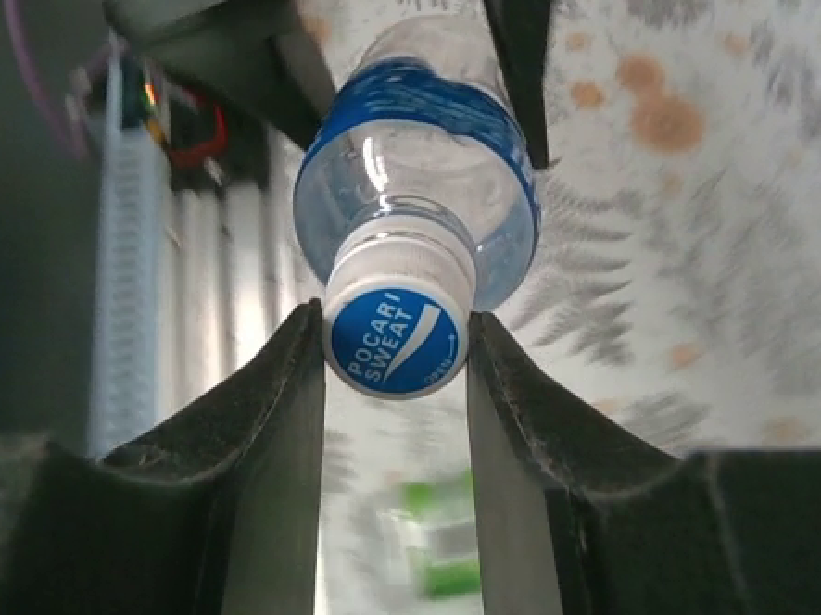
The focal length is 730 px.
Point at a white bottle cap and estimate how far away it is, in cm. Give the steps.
Position in the image: (399, 289)
Edge pixels: (325, 306), (471, 306)
Apparent size = 471 − 325 = 146 px
True size ≈ 2.8 cm
Distance = focal length × true size / apparent size = 730 × 2.8 / 146 = 14.0 cm
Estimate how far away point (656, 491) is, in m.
0.033
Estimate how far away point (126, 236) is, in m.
0.494
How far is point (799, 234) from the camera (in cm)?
43.2
